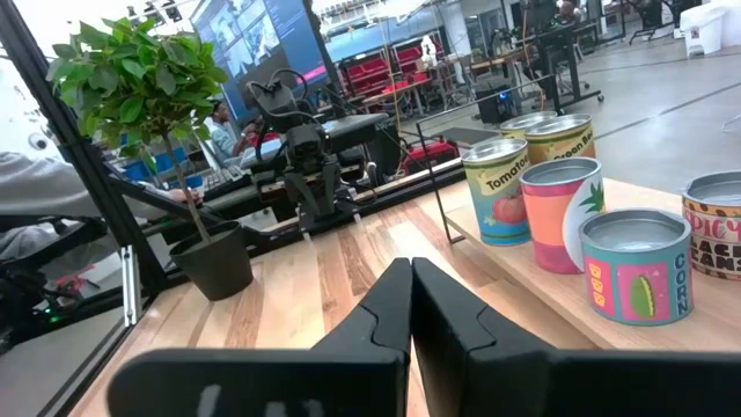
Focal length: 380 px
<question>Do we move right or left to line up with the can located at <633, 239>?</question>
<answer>right</answer>
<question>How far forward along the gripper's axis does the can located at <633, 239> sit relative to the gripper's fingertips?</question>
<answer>0.138 metres</answer>
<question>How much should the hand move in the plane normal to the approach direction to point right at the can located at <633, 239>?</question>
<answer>0.166 metres right and 0.052 metres down</answer>
